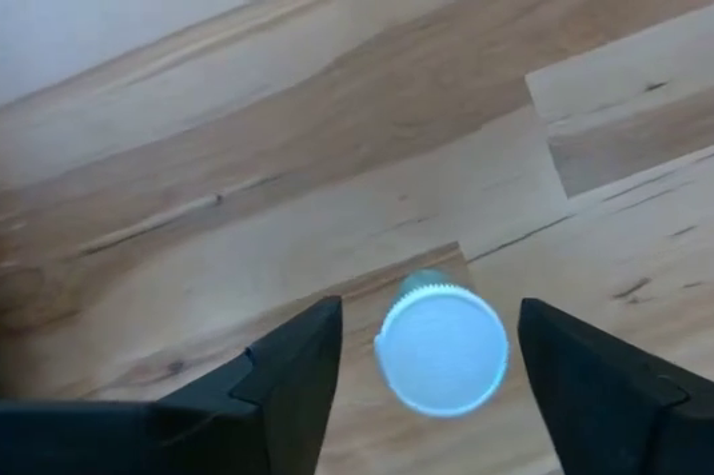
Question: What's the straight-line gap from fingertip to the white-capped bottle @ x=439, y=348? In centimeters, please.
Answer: 2.2

